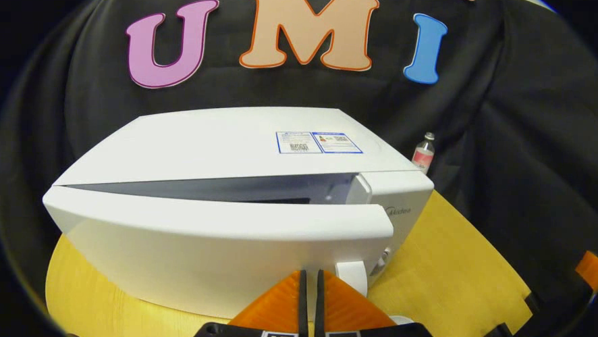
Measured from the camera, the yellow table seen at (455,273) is 29 cm away.
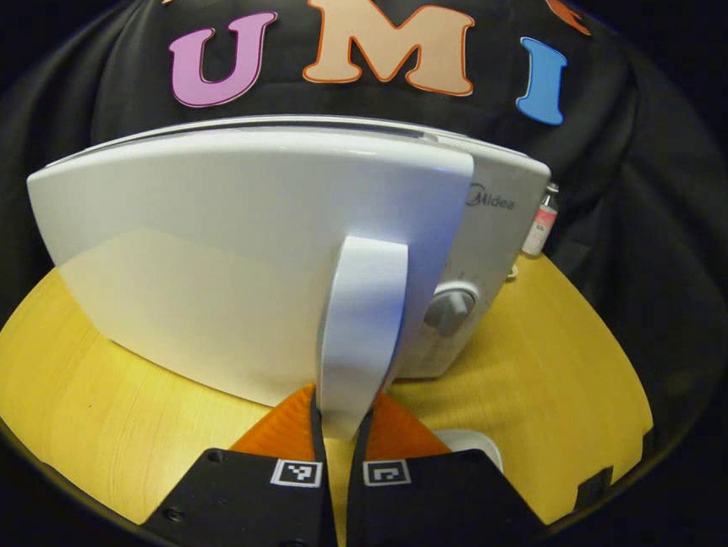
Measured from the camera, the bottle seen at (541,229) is 45 cm away.
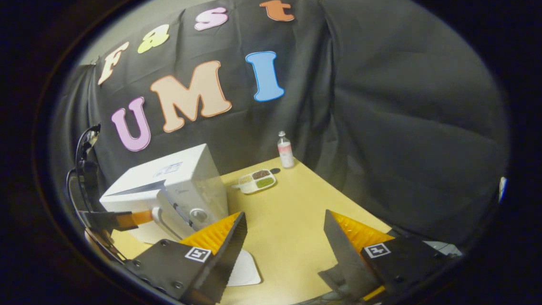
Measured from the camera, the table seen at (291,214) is 45 cm away.
